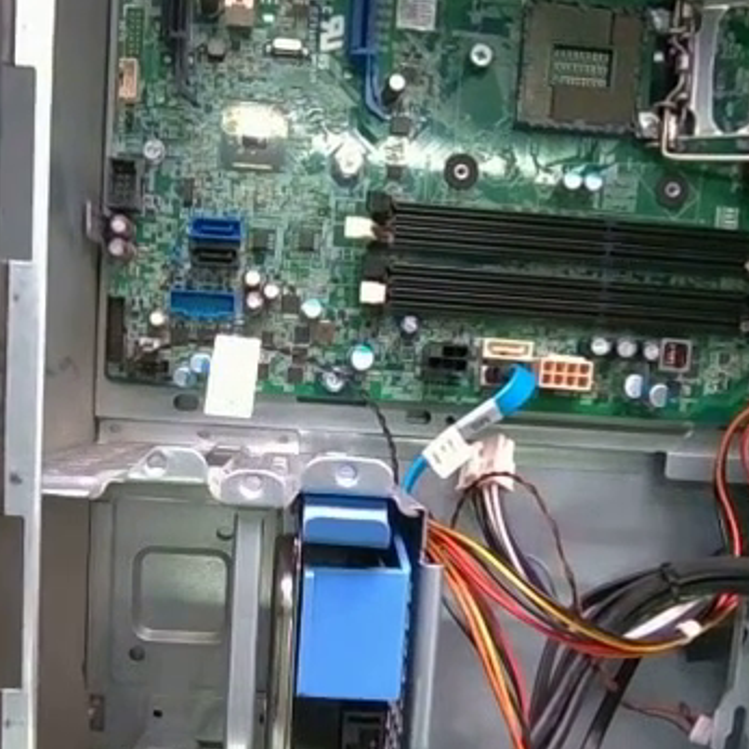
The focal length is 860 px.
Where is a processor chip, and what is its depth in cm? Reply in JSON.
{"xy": [583, 53], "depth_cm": 28.9}
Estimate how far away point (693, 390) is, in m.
0.31
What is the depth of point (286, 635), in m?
0.17
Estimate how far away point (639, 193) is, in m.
0.30
